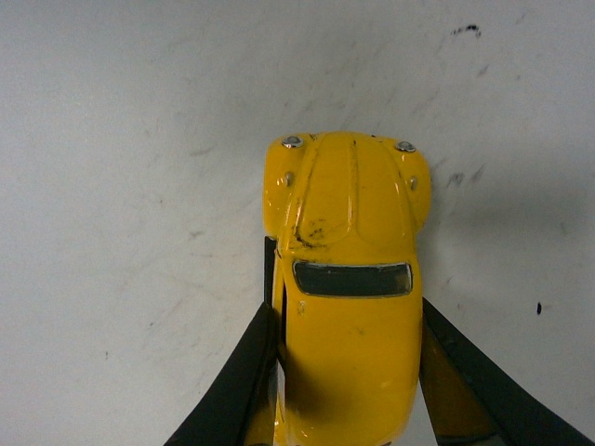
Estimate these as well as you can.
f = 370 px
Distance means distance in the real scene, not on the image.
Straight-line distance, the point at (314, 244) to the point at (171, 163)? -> 2.2 in.
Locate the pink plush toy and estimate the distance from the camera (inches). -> Can't see any pink plush toy.
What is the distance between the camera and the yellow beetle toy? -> 3.4 in.
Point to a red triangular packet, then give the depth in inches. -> No red triangular packet in view.
